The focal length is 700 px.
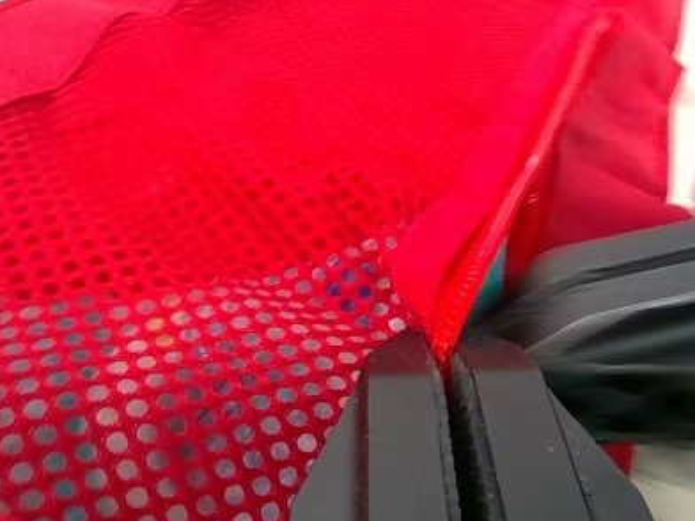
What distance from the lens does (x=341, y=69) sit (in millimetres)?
184

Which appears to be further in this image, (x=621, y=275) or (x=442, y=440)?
(x=621, y=275)

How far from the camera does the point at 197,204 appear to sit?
0.478ft

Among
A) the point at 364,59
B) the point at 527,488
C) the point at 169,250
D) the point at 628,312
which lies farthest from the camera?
the point at 364,59

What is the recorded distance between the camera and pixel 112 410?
10.8 cm

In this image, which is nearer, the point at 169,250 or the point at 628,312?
the point at 628,312

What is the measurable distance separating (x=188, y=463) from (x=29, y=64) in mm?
106

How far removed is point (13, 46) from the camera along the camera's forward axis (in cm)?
16.5

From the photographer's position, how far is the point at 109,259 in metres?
0.130

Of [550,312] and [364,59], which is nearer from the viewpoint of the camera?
[550,312]

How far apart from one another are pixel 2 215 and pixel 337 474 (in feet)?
0.306

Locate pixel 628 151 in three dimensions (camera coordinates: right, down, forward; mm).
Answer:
(82, -32, 200)

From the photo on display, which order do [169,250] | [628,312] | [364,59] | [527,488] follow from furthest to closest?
[364,59] > [169,250] > [628,312] > [527,488]

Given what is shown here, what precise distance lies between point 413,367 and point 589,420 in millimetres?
36

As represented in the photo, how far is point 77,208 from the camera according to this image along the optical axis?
0.446 feet

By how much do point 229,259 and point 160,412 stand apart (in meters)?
0.038

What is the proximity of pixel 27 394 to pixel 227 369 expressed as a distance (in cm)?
3.1

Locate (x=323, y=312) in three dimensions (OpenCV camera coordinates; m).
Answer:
(-0.005, 0.010, 0.136)

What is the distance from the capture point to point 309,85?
0.581 ft

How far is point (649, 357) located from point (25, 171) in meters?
0.119

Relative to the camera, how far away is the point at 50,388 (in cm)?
10.8

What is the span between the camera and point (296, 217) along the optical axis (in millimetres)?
150

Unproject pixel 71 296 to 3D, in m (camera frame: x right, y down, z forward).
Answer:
(-0.048, 0.006, 0.121)
